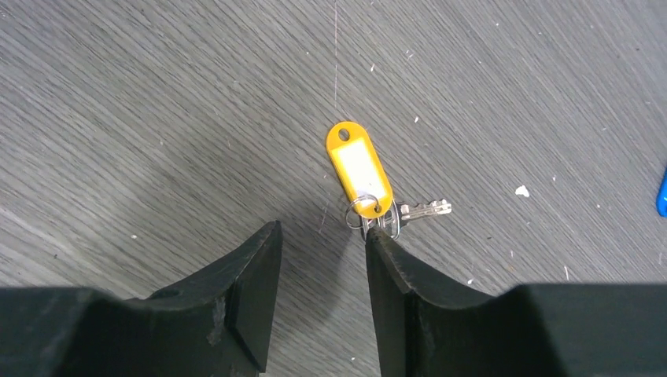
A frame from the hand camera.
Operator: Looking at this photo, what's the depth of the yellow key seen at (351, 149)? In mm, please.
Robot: About 160mm from the camera.
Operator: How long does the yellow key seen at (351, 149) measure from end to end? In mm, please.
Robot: 49mm.
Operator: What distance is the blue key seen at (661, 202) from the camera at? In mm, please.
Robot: About 244mm.
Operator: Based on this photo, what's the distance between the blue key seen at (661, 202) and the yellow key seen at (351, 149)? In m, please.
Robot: I get 0.246m.
